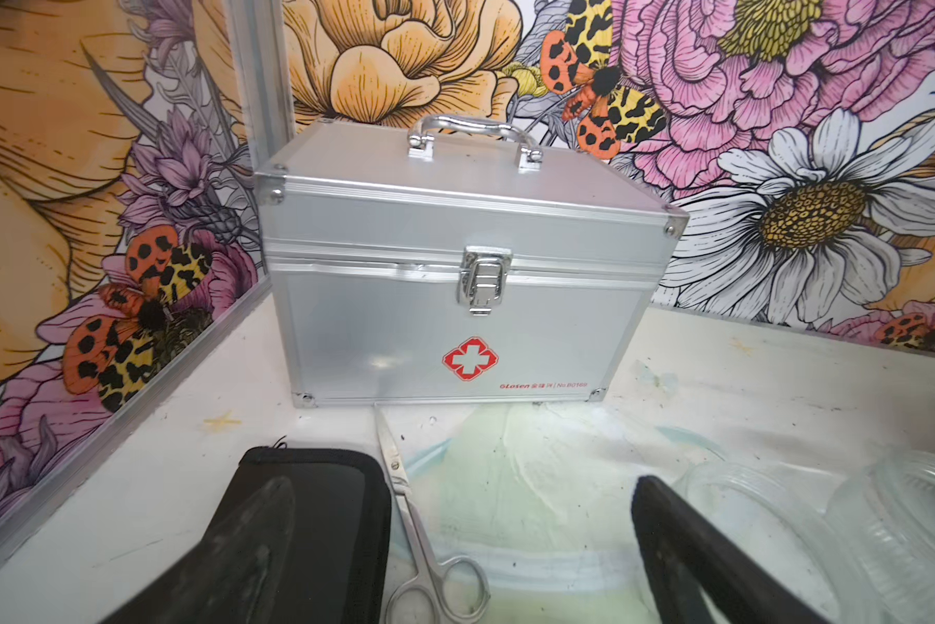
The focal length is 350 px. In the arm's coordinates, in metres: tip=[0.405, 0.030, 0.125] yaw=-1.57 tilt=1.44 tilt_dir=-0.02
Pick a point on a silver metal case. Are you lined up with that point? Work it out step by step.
Silver metal case: pixel (460, 280)
Going straight down, the gripper lands: below the picture
Error right in the picture ≈ -0.003 m
Error up in the picture ≈ 0.128 m
Picture right, in the arm's axes = (cos(yaw), sin(yaw)) = (cos(-1.57), sin(-1.57)) = (0.001, -1.000)
Picture up, in the arm's axes = (-sin(yaw), cos(yaw)) = (1.000, 0.001)
Move = error right × picture right + error up × picture up = -0.003 × (0.001, -1.000) + 0.128 × (1.000, 0.001) = (0.128, 0.003) m
Target = tip + move = (0.405, 0.030) + (0.128, 0.003) = (0.533, 0.033) m
Length of the move = √(0.128² + 0.003²) = 0.128 m
Lined up (within 0.02 m)? 0.128 ≥ 0.02, so no
